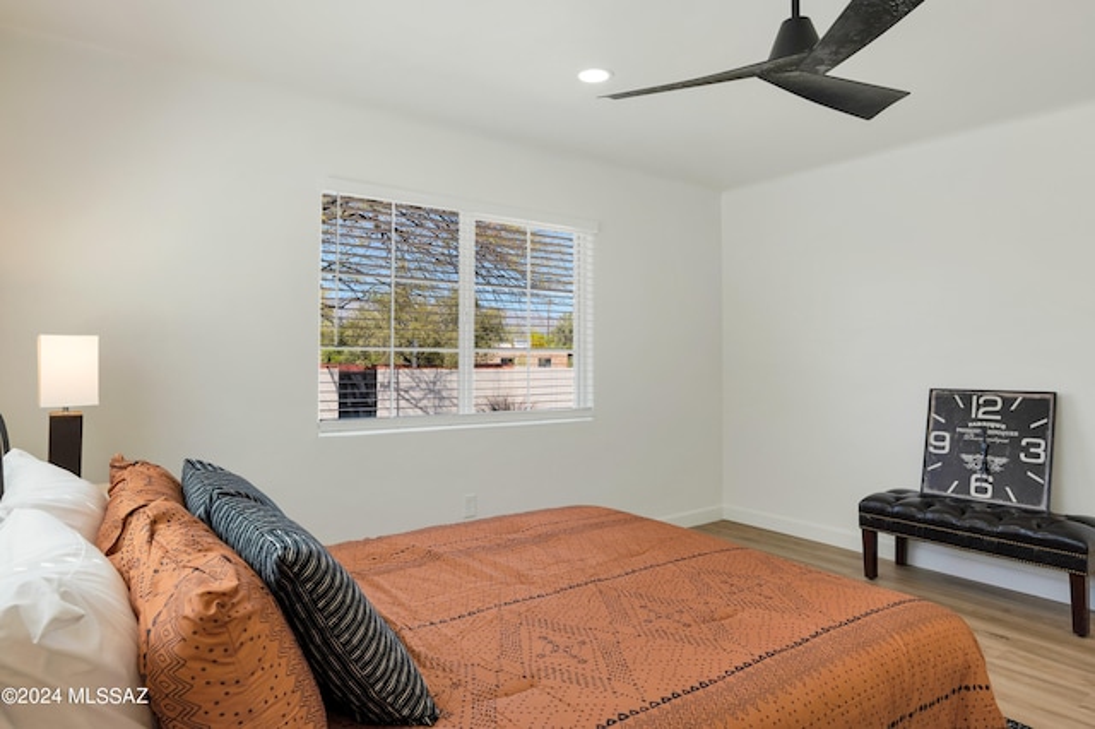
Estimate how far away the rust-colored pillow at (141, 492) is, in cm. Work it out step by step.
Edge pixels: (117, 455), (117, 551)
Physical size ≈ 24.8 cm
Size in pixels = 551 - 455 = 96 px
Focal length ≈ 680 px
Depth = focal length × physical size / size in pixels = 680 × 24.8 / 96 = 175.7 cm
